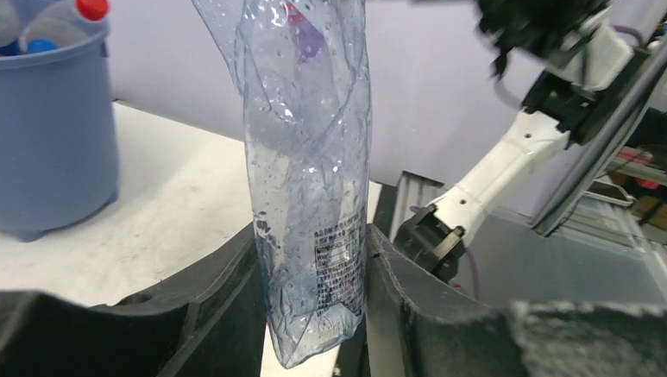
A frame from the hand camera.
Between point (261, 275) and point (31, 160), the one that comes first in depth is point (261, 275).
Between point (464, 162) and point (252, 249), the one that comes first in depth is point (252, 249).
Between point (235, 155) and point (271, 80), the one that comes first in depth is point (271, 80).
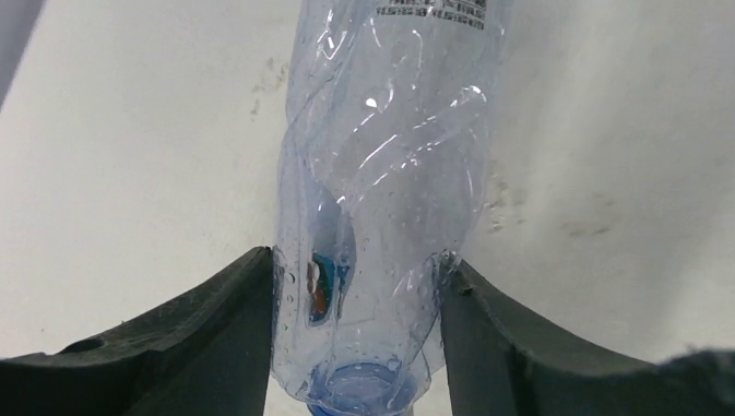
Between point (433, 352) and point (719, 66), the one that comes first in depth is point (433, 352).
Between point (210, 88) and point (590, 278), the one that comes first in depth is point (590, 278).
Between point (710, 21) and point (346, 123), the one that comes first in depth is point (346, 123).
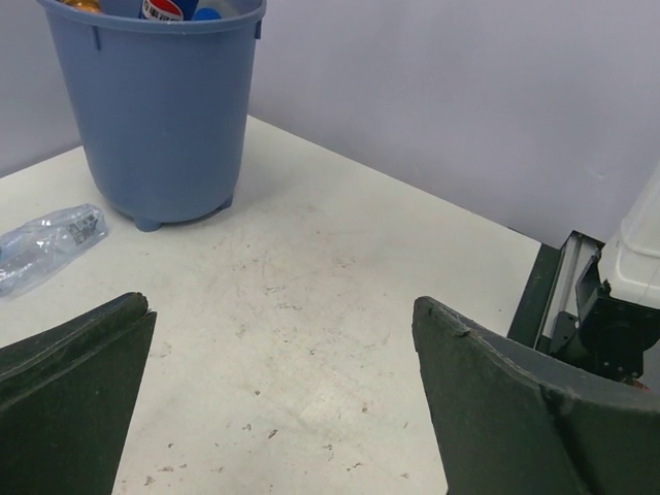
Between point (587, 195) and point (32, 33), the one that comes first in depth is point (32, 33).
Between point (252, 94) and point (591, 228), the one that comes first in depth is point (591, 228).
